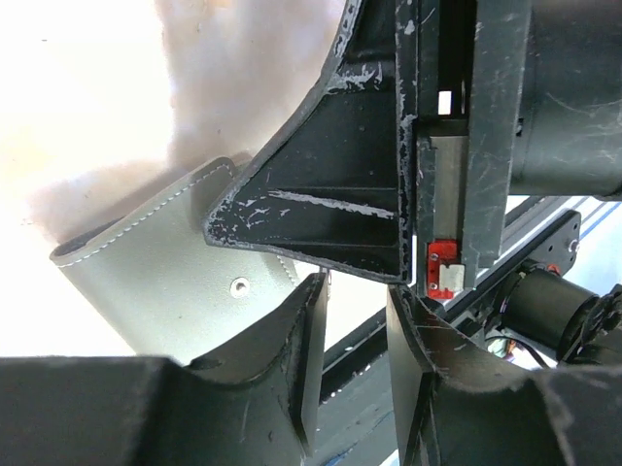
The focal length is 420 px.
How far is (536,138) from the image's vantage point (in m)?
0.098

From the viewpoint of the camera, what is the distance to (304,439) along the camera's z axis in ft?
0.309

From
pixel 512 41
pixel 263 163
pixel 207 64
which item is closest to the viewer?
pixel 512 41

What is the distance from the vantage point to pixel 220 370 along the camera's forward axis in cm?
7.0

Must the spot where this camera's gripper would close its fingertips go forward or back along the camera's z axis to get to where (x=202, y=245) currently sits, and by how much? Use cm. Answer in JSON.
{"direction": "forward", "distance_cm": 2.0}

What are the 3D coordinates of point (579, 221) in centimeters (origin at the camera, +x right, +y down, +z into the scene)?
(25.6, -1.1, 37.4)

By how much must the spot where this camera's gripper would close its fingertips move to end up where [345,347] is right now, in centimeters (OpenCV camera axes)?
(0.8, 5.6, 12.6)

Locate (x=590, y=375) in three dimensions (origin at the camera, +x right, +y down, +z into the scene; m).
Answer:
(0.021, 0.011, 0.030)

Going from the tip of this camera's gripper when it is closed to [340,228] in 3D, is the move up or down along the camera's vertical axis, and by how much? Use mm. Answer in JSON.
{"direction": "up", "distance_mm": 21}

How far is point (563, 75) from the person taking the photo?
0.092 meters

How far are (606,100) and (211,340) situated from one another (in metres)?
0.166

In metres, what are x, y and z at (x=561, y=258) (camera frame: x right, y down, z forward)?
(0.239, 0.025, 0.378)

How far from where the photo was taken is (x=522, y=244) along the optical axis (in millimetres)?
339

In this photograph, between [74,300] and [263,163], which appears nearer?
[263,163]

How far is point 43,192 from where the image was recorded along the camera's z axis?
148mm

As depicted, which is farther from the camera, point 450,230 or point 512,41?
point 450,230

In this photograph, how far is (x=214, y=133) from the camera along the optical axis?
0.170m

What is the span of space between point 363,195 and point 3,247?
0.394 ft

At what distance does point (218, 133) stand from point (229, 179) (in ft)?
0.064

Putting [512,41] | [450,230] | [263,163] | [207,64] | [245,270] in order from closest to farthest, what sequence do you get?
[512,41]
[450,230]
[263,163]
[207,64]
[245,270]

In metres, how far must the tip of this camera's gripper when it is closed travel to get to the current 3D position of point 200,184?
0.068

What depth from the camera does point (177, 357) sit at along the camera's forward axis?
0.183 meters

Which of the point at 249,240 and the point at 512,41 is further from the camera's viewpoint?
the point at 249,240

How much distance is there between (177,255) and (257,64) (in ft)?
0.264

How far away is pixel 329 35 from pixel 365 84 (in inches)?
3.24

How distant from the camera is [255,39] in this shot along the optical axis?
164 mm

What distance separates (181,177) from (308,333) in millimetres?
98
